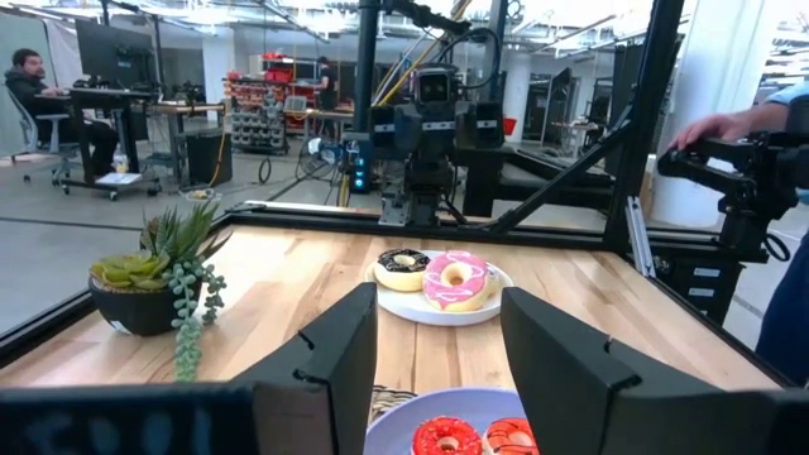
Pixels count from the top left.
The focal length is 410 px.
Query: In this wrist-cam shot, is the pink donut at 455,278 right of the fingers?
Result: yes
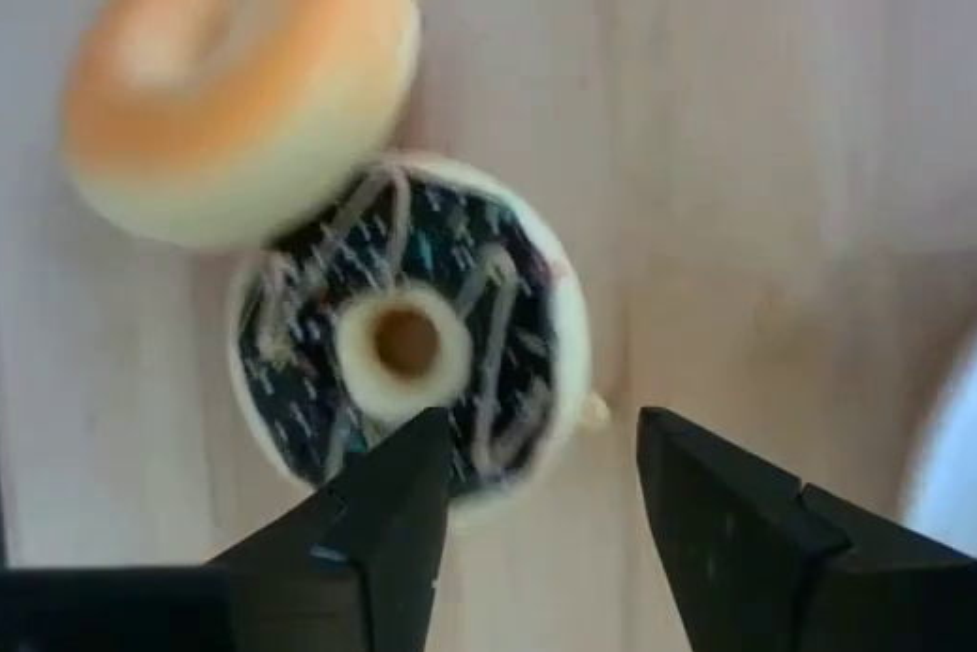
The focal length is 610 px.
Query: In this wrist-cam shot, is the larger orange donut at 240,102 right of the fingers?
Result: no
